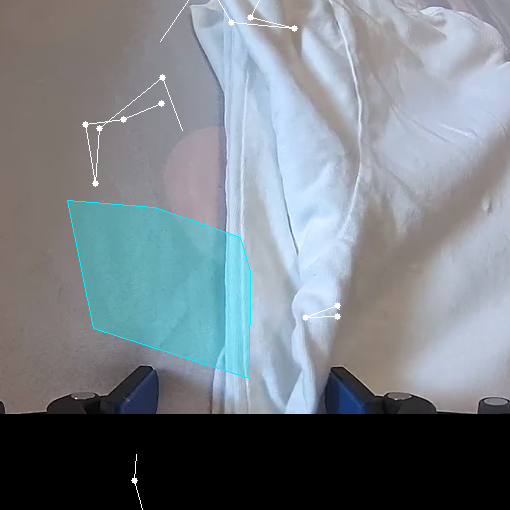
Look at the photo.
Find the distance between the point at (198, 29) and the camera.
24.1 centimeters
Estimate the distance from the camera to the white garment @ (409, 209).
17.8 centimeters
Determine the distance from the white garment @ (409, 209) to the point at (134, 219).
11.3 centimeters
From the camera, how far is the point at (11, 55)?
19.2 centimeters
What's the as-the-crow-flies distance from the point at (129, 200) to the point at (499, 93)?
25.5 centimeters
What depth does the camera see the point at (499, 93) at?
27.0 centimeters
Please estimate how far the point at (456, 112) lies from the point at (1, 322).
25.4 centimeters
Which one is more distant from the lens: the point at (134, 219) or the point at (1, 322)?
the point at (134, 219)
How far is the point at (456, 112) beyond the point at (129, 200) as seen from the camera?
6.8 centimeters
